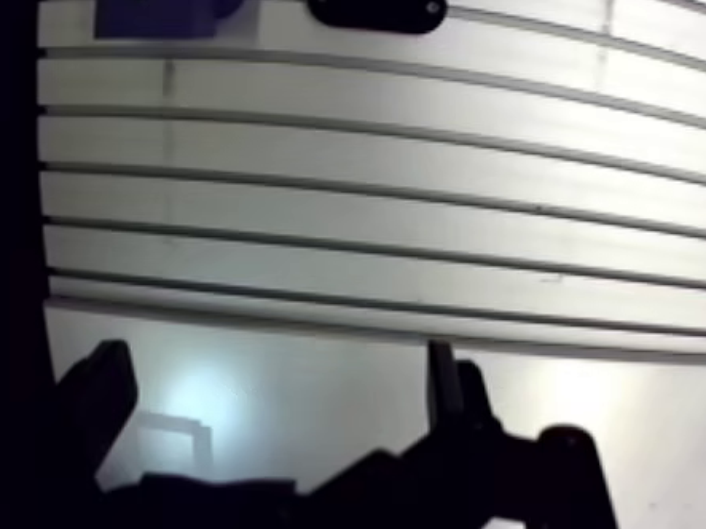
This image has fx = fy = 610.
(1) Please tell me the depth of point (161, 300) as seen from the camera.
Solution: Approx. 21.0 inches
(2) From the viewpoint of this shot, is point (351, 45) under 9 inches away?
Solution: No
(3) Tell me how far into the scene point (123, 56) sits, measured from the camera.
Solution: Approx. 17.9 inches
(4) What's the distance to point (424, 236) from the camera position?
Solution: Approx. 19.9 inches
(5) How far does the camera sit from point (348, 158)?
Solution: Approx. 19.0 inches
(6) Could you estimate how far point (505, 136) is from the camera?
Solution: Approx. 18.6 inches
